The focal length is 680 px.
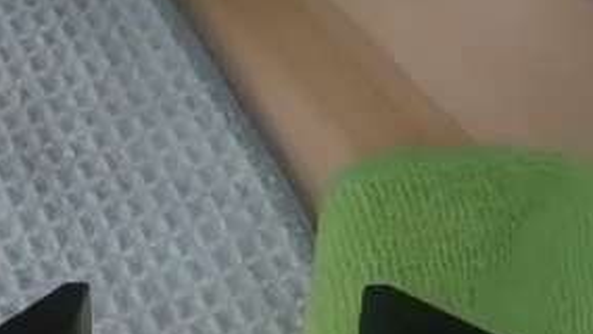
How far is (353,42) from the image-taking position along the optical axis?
201mm

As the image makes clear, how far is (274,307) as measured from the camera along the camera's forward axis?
0.168 meters

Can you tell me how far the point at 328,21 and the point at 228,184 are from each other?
59mm

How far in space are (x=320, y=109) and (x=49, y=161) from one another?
0.247ft

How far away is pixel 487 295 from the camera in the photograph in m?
0.170

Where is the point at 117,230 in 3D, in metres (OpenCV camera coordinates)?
(-0.046, 0.016, 0.170)

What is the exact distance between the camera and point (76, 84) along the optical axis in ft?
0.604

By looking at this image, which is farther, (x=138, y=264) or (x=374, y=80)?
(x=374, y=80)

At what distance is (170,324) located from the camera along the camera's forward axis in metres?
0.162

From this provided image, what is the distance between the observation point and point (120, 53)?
7.47 inches

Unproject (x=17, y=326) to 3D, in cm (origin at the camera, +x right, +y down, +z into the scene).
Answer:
(-3.6, 2.1, 8.2)

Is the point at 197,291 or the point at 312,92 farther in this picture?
the point at 312,92

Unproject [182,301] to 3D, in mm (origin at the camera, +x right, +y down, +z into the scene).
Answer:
(-28, 33, 165)

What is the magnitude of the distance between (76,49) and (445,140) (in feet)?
0.346

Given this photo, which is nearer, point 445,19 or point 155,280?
point 155,280

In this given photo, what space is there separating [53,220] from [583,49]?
0.155 m

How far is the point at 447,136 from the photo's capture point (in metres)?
0.193

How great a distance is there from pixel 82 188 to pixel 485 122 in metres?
0.110

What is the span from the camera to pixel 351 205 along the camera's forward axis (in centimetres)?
17.5

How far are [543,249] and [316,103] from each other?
67mm

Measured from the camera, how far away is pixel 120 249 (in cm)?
16.8
